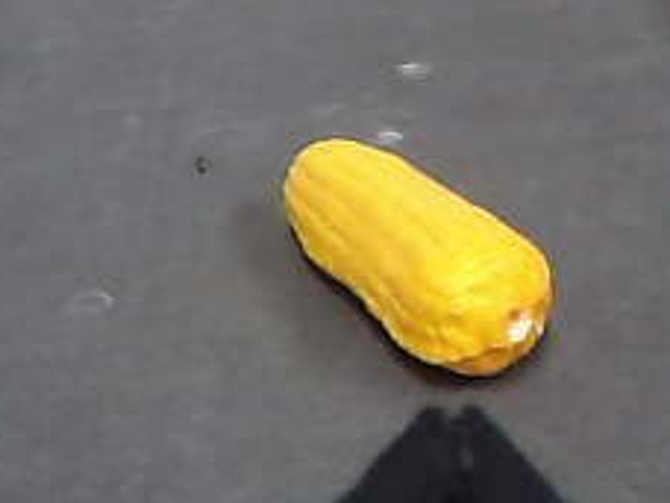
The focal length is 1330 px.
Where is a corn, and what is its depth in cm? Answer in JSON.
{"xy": [415, 254], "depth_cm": 38.2}
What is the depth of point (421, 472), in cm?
11.2
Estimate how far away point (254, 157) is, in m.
0.524
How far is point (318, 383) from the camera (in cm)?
38.7
